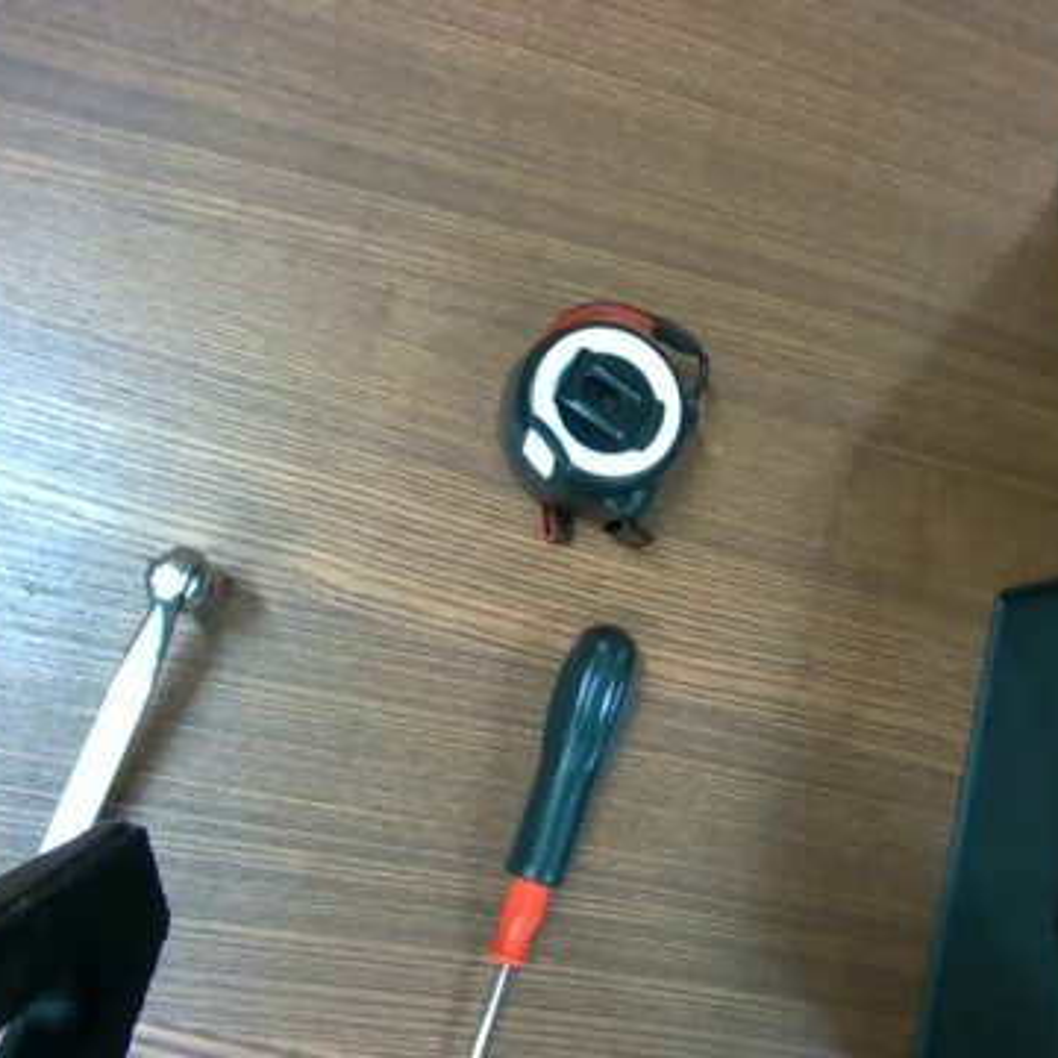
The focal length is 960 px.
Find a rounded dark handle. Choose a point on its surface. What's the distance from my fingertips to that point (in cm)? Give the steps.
Where the fingertips would meet: pixel (608, 870), depth ≈ 9.5 cm
Rounded dark handle: pixel (595, 692), depth ≈ 27.7 cm
Ahead = object depth - fingertip depth = 27.7 - 9.5 = 18.2 cm
Right of the fingertips ≈ -0.6 cm
Down from the fingertips ≈ 1.3 cm
Straight-line distance = √(ahead² + right² + down²) = √(18.2² + (-0.6)² + 1.3²) = 18.3 cm
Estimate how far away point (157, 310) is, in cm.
28.7
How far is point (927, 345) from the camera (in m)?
0.348
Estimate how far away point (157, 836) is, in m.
0.262
